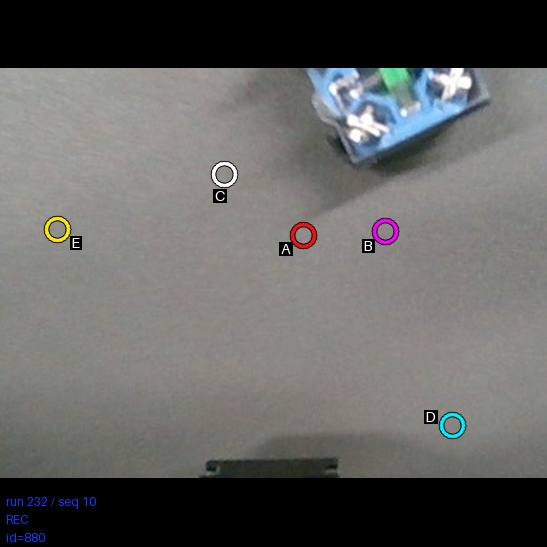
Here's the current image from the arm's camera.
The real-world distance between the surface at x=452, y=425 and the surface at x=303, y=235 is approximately sixty-six millimetres.
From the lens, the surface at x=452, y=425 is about one hundred eighty millimetres away.
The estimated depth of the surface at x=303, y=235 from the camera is one hundred seventy-six millimetres.
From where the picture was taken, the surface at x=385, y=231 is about one hundred seventy-four millimetres away.
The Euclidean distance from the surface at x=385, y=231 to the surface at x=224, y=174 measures forty-four millimetres.
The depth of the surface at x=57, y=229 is one hundred eighty-one millimetres.
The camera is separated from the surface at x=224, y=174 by one hundred seventy-five millimetres.
